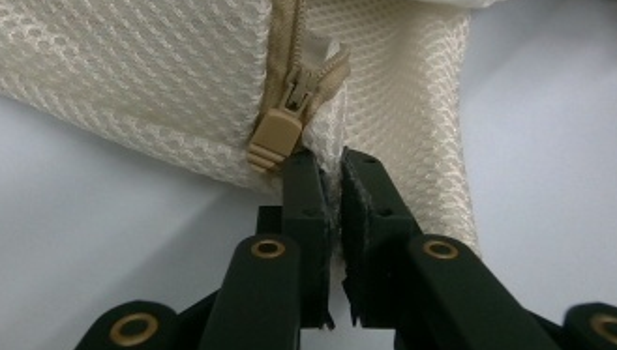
1. The spot at x=556, y=259 is how far from the camera? Reply in plain English.
13.9 cm or so.
2. I want to know how far the spot at x=218, y=231 is from the spot at x=556, y=259. Reply in plain English.
Estimated: 11.1 cm.
3. Of the spot at x=171, y=122 and the spot at x=587, y=100, which one is farther from the camera? Reply in plain English.
The spot at x=587, y=100 is the farther one.
4. Find the distance between the spot at x=587, y=100 and the spot at x=445, y=261. Reply in plain English.
Roughly 14.6 cm in a straight line.
5. What's nearer the camera in this picture, the spot at x=445, y=261 or the spot at x=218, y=231? Reply in plain English.
The spot at x=445, y=261 is closer to the camera.
6. distance camera the spot at x=175, y=72
Reply in plain English.
About 10.5 cm from the camera.
